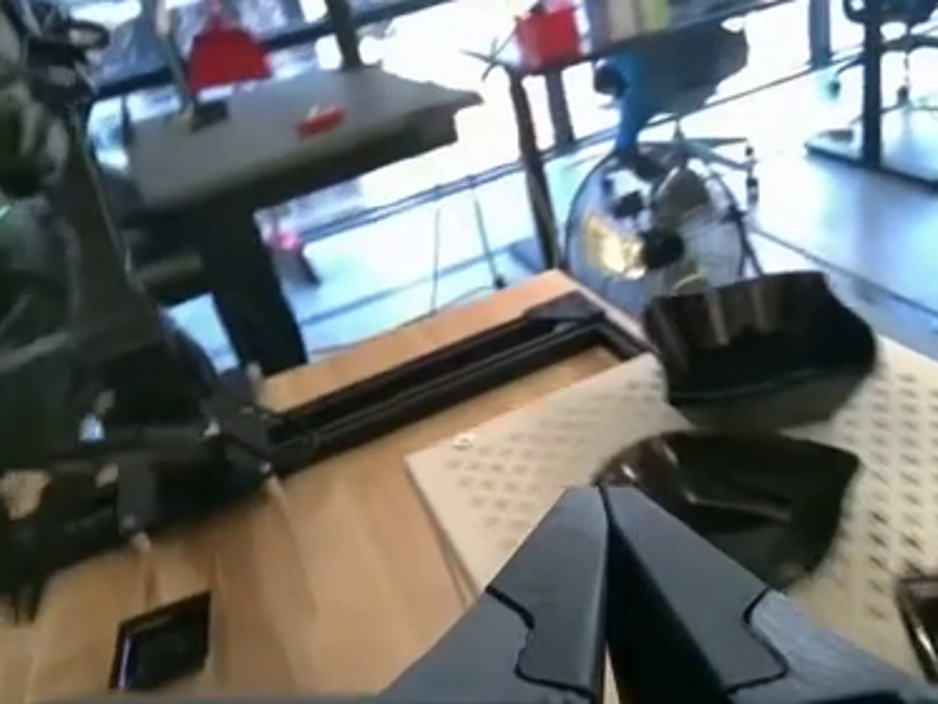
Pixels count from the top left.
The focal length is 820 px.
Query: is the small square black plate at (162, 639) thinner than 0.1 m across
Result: Yes.
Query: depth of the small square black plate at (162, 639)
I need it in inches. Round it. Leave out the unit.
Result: 21
